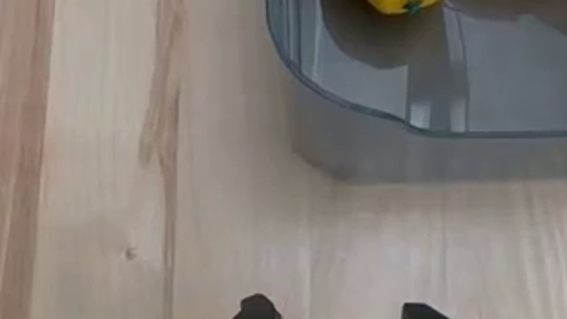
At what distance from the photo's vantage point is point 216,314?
194 mm

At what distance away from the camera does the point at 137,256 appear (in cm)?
20.0

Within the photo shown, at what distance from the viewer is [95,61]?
0.222 metres

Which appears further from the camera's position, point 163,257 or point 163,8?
point 163,8

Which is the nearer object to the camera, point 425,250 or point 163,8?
point 425,250

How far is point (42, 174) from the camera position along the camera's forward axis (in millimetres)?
208

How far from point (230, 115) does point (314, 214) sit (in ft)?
0.154

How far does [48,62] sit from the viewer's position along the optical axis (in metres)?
0.221

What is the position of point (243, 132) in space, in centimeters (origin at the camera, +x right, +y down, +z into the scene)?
(-1.4, -0.9, 21.4)

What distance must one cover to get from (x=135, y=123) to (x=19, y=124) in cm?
4.2

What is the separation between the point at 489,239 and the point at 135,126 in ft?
0.432

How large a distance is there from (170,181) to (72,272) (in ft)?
0.149

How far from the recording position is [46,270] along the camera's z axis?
0.649 ft

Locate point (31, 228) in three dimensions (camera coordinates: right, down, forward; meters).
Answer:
(-0.087, 0.024, 0.202)

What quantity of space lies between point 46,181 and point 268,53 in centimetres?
9.2

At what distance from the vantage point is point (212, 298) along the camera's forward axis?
0.196 m

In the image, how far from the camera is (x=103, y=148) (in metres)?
0.211

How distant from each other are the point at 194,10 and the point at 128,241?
0.091m

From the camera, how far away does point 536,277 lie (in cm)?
19.9

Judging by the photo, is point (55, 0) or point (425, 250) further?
point (55, 0)

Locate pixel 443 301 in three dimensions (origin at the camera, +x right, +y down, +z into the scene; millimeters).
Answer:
(55, 49, 197)
